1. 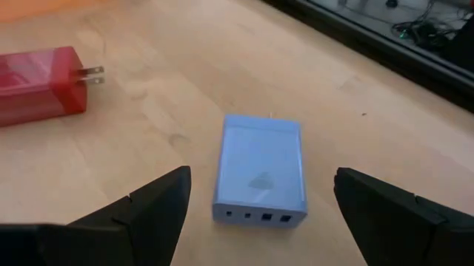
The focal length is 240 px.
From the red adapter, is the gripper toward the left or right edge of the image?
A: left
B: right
B
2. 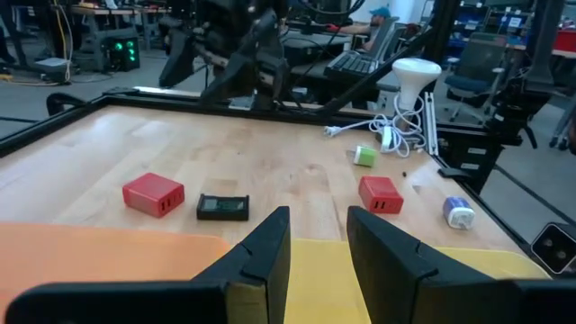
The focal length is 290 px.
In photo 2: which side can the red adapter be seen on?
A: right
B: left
B
